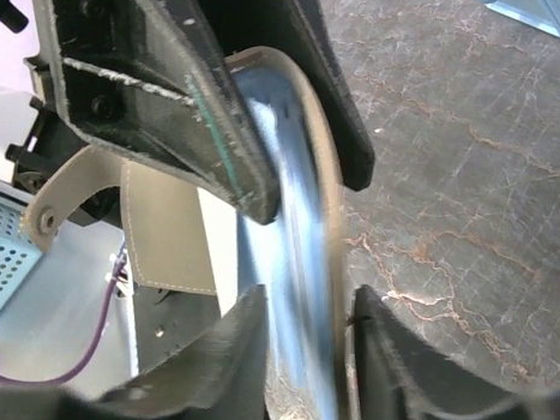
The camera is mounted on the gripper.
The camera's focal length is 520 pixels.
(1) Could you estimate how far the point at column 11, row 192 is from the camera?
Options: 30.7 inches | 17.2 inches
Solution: 30.7 inches
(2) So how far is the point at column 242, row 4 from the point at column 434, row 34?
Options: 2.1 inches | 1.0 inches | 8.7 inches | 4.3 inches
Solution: 8.7 inches
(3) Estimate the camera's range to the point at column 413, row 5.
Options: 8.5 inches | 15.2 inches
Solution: 15.2 inches
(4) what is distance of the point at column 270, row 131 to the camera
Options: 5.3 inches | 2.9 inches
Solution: 5.3 inches
